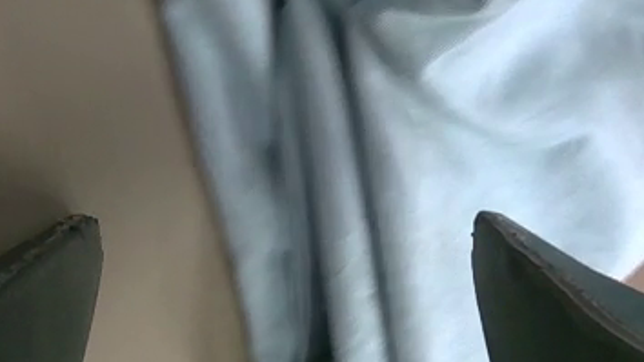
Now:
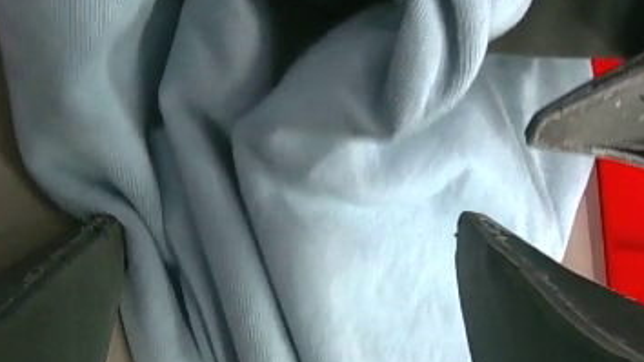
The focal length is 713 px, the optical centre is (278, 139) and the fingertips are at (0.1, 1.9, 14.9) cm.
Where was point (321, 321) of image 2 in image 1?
[404, 208]
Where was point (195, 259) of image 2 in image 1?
[294, 130]
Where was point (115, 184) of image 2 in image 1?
[236, 46]
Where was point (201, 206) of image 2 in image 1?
[306, 82]
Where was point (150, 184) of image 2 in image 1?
[266, 52]
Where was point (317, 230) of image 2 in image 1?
[420, 130]
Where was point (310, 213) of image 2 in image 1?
[416, 114]
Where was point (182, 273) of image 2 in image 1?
[281, 140]
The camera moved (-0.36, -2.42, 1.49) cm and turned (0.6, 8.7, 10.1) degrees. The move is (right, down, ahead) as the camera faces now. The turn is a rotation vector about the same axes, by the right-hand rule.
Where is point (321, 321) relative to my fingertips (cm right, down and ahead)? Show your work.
In image 1: (404, 208)
Lens distortion: small
With the camera's turn undone = (404, 208) rotated by (-0.6, -8.7, -10.1) degrees = (306, 201)
Shift in y = 201 - 321 = -120 px
Pixels from centre = 201 - 139 = 62 px
Depth = (focal length * move down - pixels from centre * move ahead) / shift = (713 * (-2.42) - 62 * 1.49) / (-120) = (-1725.46 - 92.38) / (-120) = -1817.84 / (-120) = 15.1 cm
Right of the camera = (x - centre x) * depth / focal length = (321 - 278) * 15.1 / 713 = 0.9 cm
Down from the camera = (y - centre y) * depth / focal length = (321 - 139) * 15.1 / 713 = 3.9 cm
Offset = (right, down, depth) - fingertips = (0.9, 3.9, 15.1) - (0.1, 1.9, 14.9) = (0.8, 2.0, 0.2) cm
Between the fingers? maybe
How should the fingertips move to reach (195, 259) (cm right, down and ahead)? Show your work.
In image 1: (294, 130)
Lens distortion: small
With the camera's turn undone = (294, 130) rotated by (-0.6, -8.7, -10.1) degrees = (185, 144)
Shift in y = 144 - 259 = -115 px
Pixels from centre = 144 - 139 = 5 px
Depth = (focal length * move down - pixels from centre * move ahead) / shift = (713 * (-2.42) - 5 * 1.49) / (-115) = (-1725.46 - 7.45) / (-115) = -1732.91 / (-115) = 15.1 cm
Right of the camera = (x - centre x) * depth / focal length = (195 - 278) * 15.1 / 713 = -1.8 cm
Down from the camera = (y - centre y) * depth / focal length = (259 - 139) * 15.1 / 713 = 2.5 cm
Offset = (right, down, depth) - fingertips = (-1.8, 2.5, 15.1) - (0.1, 1.9, 14.9) = (-1.9, 0.6, 0.2) cm
Between the fingers? yes
